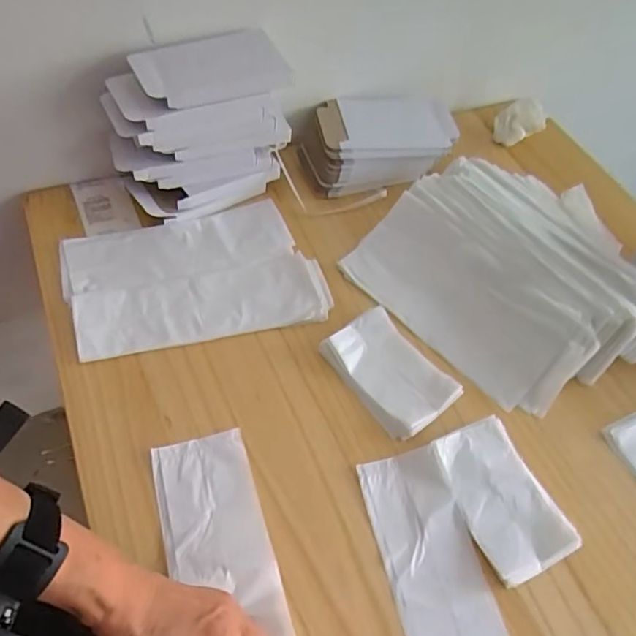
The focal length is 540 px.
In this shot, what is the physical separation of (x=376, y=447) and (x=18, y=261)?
21.38 inches

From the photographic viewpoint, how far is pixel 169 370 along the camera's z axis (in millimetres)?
526

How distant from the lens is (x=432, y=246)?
60.7 centimetres

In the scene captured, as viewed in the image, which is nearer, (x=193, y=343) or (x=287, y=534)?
(x=287, y=534)

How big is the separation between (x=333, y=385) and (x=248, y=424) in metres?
0.09

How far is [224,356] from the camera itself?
54.4 cm

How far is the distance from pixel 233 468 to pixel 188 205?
312 mm

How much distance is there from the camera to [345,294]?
0.60 meters

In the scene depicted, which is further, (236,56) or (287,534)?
(236,56)

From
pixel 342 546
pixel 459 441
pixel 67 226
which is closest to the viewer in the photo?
pixel 342 546

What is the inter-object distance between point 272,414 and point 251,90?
0.33 metres

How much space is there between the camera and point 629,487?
50.5 centimetres

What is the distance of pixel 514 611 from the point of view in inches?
16.98

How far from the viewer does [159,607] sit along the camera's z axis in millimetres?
342

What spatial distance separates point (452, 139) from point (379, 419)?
39.5 centimetres

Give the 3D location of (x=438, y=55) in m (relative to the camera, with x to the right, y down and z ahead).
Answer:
(0.147, -0.320, 0.658)

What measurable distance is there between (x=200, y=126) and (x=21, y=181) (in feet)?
0.79

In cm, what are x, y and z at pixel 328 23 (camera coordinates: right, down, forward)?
(1.1, -29.3, 53.7)

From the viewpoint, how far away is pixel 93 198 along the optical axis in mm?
639

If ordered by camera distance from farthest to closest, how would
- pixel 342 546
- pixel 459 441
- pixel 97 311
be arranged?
pixel 97 311 > pixel 459 441 > pixel 342 546

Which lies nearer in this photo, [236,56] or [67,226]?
[236,56]

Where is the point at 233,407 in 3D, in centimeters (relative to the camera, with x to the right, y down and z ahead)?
(-8.0, 8.5, 51.4)

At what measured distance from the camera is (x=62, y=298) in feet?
1.81
